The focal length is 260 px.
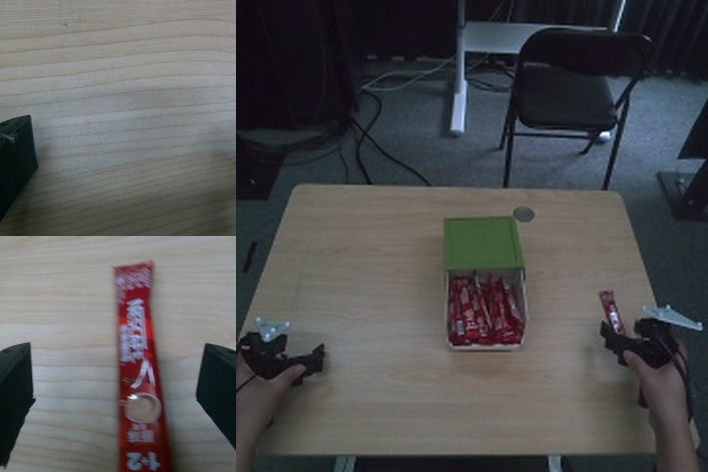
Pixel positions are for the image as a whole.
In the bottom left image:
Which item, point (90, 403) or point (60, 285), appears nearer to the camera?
point (90, 403)

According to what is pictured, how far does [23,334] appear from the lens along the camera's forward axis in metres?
0.16

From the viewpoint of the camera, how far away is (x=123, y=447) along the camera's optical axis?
0.12 m

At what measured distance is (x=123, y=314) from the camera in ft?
0.50

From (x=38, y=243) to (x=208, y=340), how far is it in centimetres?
15.6

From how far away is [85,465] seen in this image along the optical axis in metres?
0.12

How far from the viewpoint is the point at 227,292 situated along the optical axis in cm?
17.1

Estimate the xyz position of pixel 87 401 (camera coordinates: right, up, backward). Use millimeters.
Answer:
(-17, -25, -137)

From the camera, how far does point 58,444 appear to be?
0.13 m

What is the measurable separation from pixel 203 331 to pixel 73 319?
0.263 feet

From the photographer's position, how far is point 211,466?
0.12 meters

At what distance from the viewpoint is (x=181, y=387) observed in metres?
0.14

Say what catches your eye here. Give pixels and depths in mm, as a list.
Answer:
- red stick sachet (139, 380): 129 mm

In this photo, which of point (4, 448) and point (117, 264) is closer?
point (4, 448)

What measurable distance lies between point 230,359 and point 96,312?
0.10 m

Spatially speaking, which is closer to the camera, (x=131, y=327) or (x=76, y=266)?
(x=131, y=327)

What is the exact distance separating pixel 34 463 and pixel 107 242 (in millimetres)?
167

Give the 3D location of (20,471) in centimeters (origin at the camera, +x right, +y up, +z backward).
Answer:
(-4.7, -5.7, -12.1)
